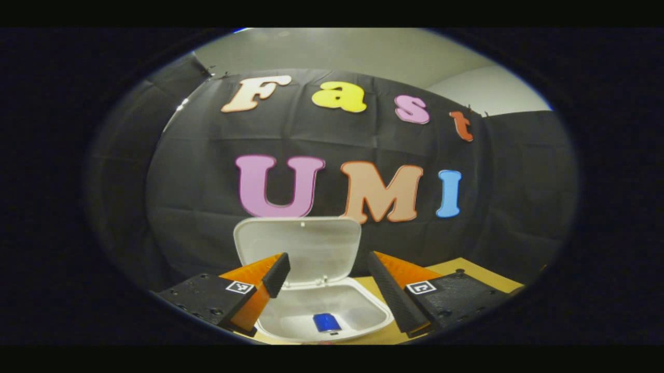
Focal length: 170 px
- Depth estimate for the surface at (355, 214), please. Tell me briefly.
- 23.5 inches, roughly.
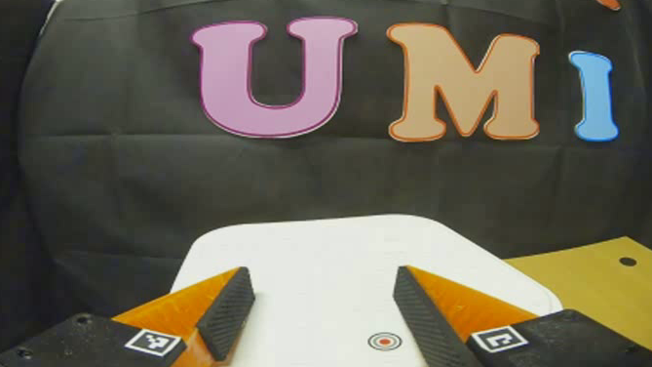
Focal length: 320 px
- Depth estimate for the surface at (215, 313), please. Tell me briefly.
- 4.2 inches, roughly.
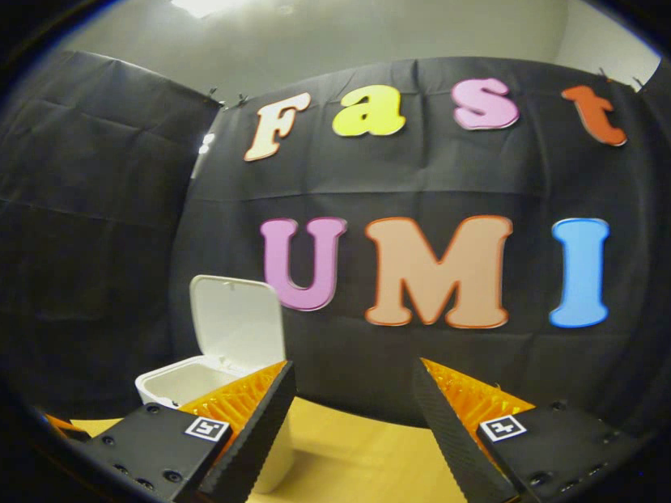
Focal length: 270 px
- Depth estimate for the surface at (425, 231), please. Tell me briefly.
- 23.8 inches, roughly.
